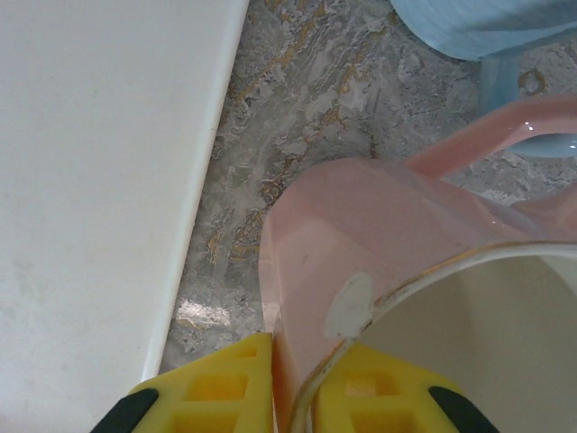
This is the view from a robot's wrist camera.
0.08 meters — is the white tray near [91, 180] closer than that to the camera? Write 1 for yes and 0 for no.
0

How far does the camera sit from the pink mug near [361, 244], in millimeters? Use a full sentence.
From where the picture was taken, the pink mug near [361, 244] is about 81 millimeters away.

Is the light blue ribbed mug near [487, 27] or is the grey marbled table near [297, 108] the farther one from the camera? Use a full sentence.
Of the light blue ribbed mug near [487, 27] and the grey marbled table near [297, 108], the more remote from the camera is the grey marbled table.

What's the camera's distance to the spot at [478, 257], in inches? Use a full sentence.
Looking through the camera, the spot at [478, 257] is about 2.6 inches away.

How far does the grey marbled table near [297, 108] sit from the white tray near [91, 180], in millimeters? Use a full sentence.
The direct distance between the white tray near [91, 180] and the grey marbled table near [297, 108] works out to 100 millimeters.

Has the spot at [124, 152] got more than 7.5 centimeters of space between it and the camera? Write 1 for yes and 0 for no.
1

